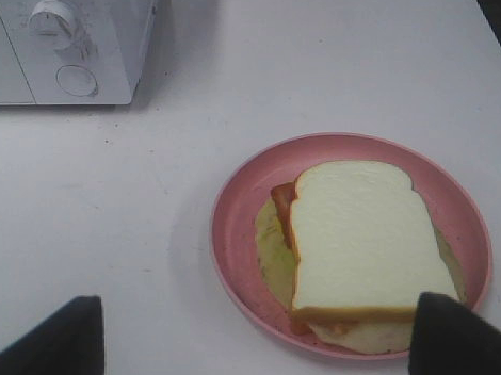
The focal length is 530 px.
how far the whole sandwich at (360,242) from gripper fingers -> around 26.0cm
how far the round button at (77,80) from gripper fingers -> around 43.6cm
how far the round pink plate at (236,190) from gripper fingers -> around 32.4cm
